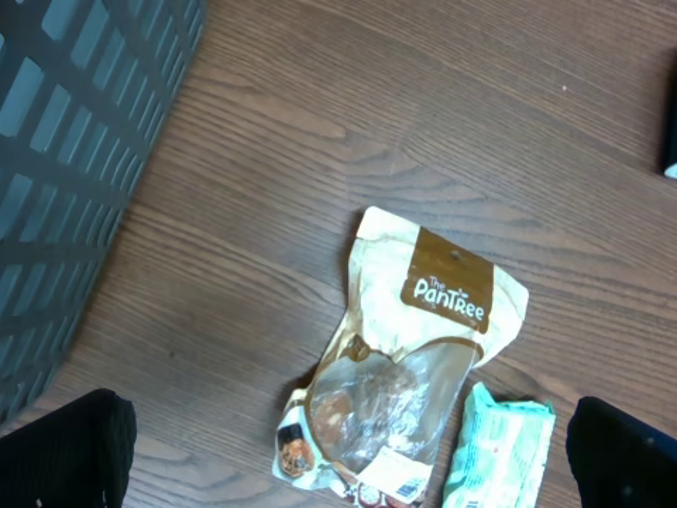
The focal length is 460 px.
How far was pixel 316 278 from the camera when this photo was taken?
370mm

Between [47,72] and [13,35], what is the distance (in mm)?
26

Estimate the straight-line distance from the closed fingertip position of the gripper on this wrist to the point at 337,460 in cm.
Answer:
25.9

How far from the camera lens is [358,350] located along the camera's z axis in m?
0.348

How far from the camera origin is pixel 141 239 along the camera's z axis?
356mm

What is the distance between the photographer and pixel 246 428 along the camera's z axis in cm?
35.9

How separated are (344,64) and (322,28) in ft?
0.113

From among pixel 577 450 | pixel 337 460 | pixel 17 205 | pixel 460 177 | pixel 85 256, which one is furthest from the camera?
pixel 460 177

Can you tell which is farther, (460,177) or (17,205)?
(460,177)

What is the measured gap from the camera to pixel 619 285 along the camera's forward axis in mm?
400

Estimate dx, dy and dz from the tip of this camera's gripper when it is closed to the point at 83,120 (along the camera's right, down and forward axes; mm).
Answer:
(-120, -96, 120)

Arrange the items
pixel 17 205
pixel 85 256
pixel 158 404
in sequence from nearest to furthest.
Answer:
pixel 17 205, pixel 85 256, pixel 158 404

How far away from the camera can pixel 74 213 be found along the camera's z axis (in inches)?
9.74

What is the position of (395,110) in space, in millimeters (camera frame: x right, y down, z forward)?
(48, -120, 383)

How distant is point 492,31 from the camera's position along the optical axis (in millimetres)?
396

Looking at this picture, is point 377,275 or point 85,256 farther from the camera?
point 377,275

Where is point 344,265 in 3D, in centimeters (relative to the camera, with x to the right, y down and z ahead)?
(0.5, 1.0, 37.2)

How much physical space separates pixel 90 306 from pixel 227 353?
0.357 ft

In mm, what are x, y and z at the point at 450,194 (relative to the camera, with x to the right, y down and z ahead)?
(95, -51, 385)

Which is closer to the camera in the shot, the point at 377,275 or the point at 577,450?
the point at 577,450

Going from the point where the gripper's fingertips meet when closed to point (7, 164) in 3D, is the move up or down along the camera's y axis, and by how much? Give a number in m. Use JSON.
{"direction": "up", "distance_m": 0.067}

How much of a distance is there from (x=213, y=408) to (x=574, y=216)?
344 mm

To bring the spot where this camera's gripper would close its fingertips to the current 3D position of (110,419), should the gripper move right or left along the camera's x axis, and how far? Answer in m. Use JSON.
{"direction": "left", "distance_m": 0.047}

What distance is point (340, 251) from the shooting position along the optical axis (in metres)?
0.373

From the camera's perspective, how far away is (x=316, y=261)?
1.214 ft

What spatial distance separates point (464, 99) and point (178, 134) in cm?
23.9

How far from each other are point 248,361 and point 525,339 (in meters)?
0.232
